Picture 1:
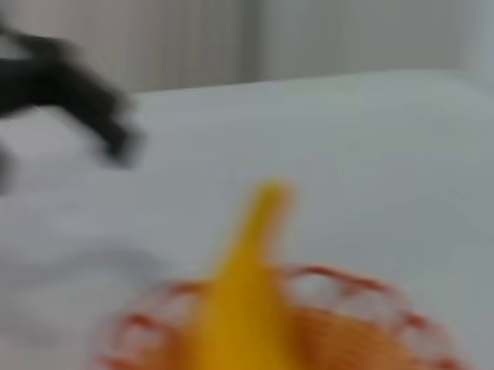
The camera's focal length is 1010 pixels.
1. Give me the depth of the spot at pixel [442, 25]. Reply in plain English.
Maybe 101.0 centimetres.
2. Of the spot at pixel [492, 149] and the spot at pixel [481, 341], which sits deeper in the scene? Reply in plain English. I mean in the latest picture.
The spot at pixel [492, 149] is more distant.
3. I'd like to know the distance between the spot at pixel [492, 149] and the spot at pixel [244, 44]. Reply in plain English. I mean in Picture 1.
Straight line: 95.6 centimetres.
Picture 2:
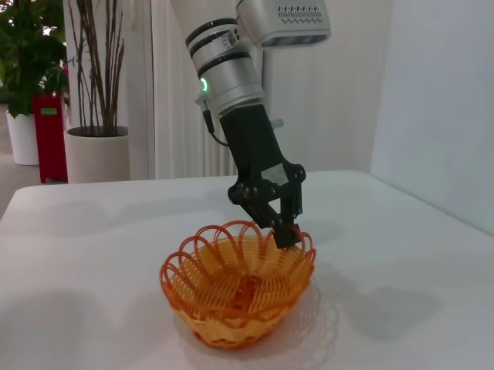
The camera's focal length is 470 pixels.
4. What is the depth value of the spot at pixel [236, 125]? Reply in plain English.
I'd estimate 38.0 centimetres.
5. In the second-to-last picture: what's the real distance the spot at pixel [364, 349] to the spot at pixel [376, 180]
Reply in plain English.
It's about 24.2 centimetres.
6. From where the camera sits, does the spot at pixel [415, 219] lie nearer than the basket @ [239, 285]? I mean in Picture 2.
No.
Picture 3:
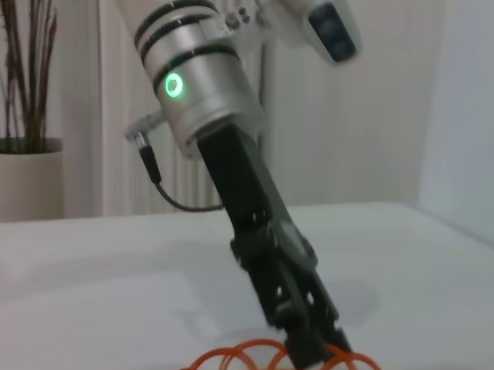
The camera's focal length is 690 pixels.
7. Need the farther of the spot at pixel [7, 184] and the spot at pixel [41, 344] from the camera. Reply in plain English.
Probably the spot at pixel [7, 184].
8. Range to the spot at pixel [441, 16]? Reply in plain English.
Roughly 83.7 centimetres.
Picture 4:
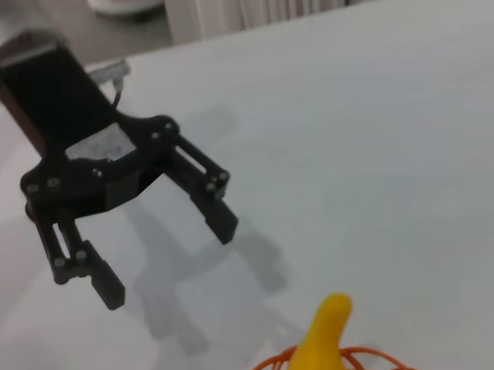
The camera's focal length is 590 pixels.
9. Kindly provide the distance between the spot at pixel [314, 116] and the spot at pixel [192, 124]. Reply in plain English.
Straight line: 11.0 centimetres.
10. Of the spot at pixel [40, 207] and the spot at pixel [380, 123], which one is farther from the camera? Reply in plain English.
That's the spot at pixel [380, 123].
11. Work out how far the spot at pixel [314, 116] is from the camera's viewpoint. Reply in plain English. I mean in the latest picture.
Depth: 52.5 centimetres.
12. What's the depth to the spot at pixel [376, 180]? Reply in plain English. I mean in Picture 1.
It's 63.9 centimetres away.
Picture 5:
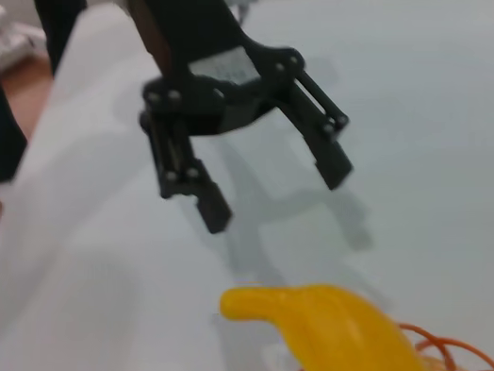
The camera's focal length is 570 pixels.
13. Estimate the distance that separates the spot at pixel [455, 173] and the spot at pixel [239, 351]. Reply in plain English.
It comes to 20.3 centimetres.
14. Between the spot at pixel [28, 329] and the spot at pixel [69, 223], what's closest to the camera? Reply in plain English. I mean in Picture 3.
Should be the spot at pixel [28, 329].
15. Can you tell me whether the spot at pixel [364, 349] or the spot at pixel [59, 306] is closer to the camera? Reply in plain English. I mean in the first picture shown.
The spot at pixel [364, 349] is closer to the camera.
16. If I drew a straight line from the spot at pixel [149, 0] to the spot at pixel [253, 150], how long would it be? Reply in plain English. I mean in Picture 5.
My estimate is 17.1 centimetres.
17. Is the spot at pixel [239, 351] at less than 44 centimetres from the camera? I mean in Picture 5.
Yes.
